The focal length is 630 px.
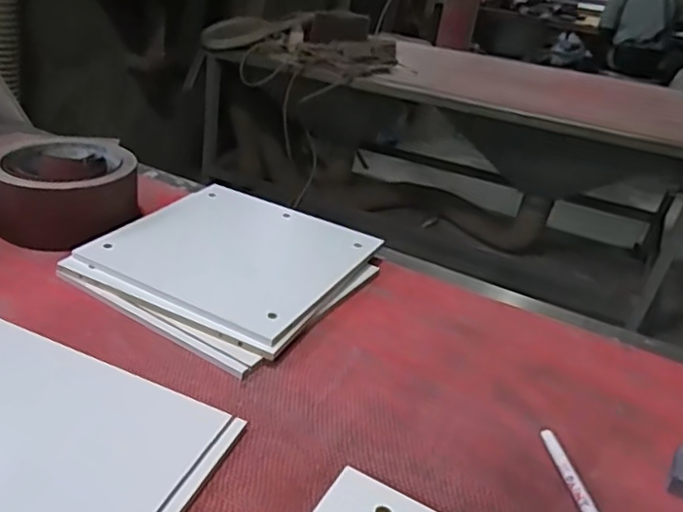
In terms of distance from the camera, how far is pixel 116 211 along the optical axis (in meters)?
1.102

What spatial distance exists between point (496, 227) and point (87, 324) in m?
2.174

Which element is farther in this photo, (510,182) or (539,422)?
(510,182)

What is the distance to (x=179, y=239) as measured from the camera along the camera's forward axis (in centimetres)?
108.5

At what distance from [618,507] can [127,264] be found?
762 mm

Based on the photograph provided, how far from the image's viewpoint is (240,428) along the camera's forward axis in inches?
27.98

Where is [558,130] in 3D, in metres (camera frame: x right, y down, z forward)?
(0.827, -0.484, 2.650)

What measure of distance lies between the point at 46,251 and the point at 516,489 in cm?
80.2

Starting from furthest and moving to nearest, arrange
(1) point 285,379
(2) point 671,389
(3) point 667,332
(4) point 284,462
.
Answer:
(3) point 667,332, (2) point 671,389, (1) point 285,379, (4) point 284,462

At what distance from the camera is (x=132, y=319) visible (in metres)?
0.889

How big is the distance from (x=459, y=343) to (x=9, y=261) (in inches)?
28.28

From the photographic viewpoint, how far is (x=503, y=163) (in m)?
2.760

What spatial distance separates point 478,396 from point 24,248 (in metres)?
0.765

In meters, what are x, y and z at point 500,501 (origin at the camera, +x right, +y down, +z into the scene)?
(0.166, 0.263, 0.692)

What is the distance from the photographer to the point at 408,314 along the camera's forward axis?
100.6 cm

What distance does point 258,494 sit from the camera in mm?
637

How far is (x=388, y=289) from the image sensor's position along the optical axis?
105.3cm

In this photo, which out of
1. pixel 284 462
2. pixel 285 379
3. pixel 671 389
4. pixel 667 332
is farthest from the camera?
pixel 667 332

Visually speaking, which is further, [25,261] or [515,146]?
[515,146]

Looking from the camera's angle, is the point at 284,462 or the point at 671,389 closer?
the point at 284,462

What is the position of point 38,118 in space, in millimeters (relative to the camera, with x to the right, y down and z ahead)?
(-1272, -578, 2513)

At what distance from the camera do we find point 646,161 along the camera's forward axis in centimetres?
265.1

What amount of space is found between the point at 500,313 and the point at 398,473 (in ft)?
1.394
